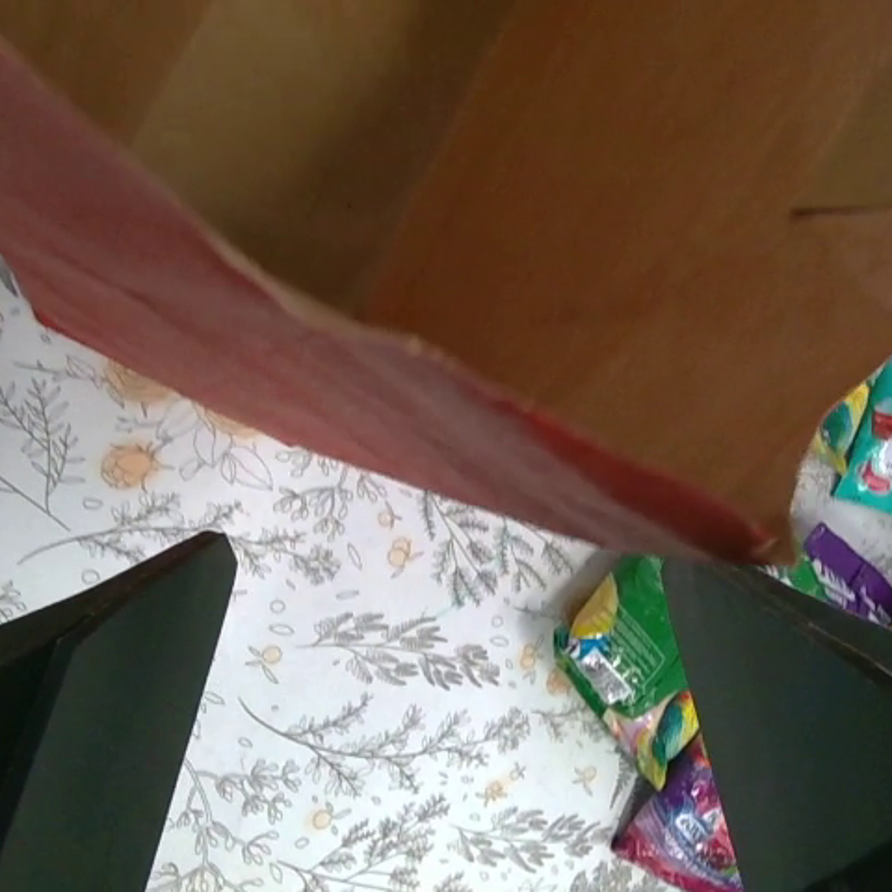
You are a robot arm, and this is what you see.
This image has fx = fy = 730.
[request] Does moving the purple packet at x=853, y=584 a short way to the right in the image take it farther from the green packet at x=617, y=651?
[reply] Yes
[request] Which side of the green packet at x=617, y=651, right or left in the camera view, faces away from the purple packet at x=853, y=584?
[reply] Left
